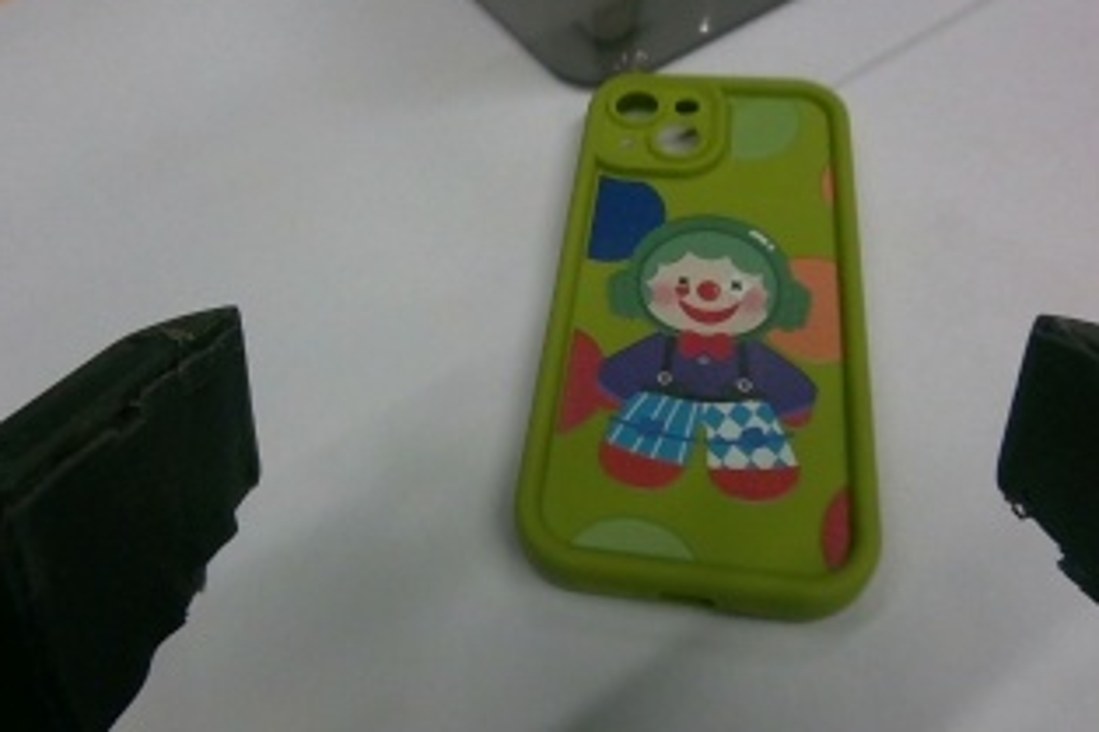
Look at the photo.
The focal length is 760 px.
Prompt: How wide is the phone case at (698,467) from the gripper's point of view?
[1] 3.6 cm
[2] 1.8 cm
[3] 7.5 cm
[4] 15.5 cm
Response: 3

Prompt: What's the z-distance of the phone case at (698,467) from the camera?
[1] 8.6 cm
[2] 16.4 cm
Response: 2

